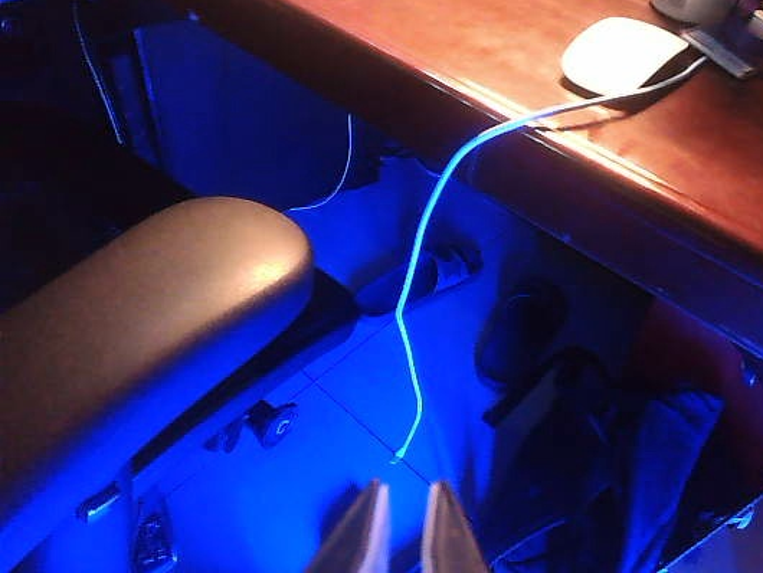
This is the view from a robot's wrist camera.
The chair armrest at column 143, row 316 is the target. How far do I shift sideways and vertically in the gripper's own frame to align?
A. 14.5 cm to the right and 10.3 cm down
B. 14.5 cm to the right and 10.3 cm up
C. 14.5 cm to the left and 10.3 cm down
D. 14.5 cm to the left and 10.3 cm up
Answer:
C.
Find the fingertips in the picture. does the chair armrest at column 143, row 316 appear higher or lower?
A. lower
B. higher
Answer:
B.
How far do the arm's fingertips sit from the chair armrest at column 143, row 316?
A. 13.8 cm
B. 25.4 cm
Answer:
B.
